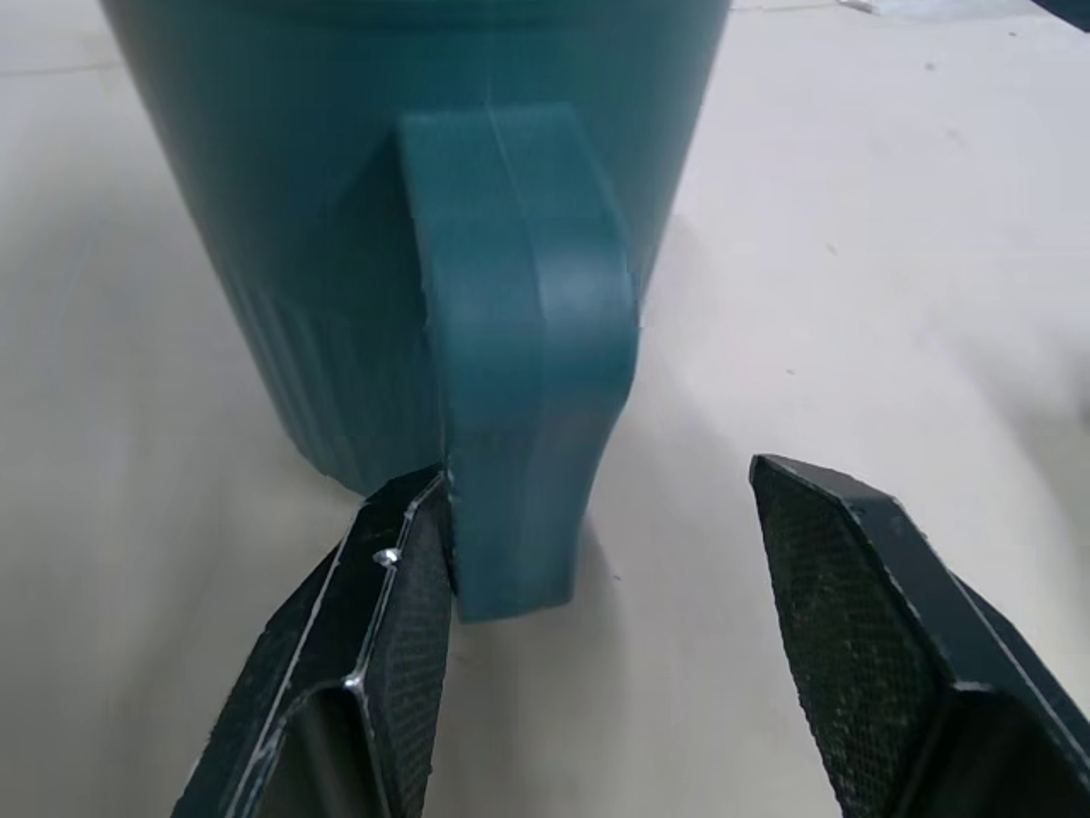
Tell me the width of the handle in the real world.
0.8 in
